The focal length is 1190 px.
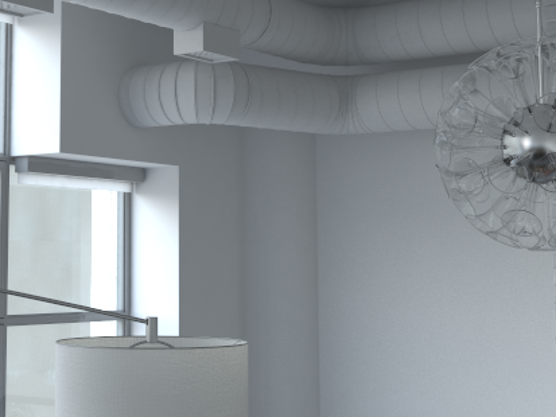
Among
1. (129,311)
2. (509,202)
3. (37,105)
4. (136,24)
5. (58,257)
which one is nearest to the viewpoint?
(509,202)

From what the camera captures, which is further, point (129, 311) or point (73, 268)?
point (73, 268)

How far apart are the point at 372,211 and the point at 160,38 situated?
1.52 meters

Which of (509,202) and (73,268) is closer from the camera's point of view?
(509,202)

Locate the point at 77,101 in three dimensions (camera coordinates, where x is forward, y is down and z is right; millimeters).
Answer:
(5586, -505, -949)

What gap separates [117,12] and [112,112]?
0.96 meters

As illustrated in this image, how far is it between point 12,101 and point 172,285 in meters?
1.32

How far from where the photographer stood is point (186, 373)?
98.1 inches

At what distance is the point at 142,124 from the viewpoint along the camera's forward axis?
5896mm

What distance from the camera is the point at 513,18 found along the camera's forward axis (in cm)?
577

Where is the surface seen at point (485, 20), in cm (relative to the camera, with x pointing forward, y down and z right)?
(584, -91, 99)

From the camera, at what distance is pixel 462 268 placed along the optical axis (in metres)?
6.38

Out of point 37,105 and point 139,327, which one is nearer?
point 37,105

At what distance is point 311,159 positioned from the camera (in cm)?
683

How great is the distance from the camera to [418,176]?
6.53 m

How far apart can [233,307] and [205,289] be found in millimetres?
286

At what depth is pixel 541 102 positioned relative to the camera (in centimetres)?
292

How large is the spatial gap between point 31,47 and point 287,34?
1248mm

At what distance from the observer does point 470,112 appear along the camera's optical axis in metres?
3.04

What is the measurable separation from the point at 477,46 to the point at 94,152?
6.37 ft

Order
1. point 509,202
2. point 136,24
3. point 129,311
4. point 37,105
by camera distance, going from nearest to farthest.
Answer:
point 509,202 < point 37,105 < point 136,24 < point 129,311

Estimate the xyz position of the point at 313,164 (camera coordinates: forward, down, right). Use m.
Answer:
(6.84, -0.25, 0.20)

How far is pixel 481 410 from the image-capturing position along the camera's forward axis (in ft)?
20.7
